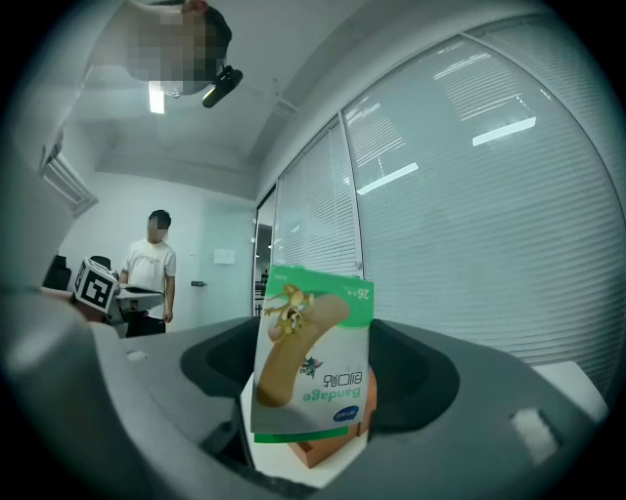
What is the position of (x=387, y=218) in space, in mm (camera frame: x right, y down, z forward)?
(309, -122, 582)

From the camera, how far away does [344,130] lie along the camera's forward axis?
825 millimetres

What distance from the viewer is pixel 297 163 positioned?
55.07 inches

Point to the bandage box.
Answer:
[311,356]

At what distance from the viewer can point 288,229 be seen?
1344 millimetres

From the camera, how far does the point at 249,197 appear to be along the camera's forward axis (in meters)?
2.419

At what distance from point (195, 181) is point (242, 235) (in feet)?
3.931

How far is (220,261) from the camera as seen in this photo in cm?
198.9

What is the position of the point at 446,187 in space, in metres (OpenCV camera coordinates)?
(0.459, -0.206, 0.394)

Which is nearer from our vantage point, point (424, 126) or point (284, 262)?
point (424, 126)

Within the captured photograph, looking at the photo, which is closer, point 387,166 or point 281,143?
point 387,166

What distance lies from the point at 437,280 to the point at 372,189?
0.480 metres

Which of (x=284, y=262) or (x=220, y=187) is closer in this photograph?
(x=284, y=262)

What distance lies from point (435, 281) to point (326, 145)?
1150 millimetres

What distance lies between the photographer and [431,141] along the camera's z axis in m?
0.421

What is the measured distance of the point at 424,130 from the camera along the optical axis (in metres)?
0.438

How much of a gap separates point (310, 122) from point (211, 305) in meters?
2.609

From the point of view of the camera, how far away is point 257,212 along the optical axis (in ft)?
8.080
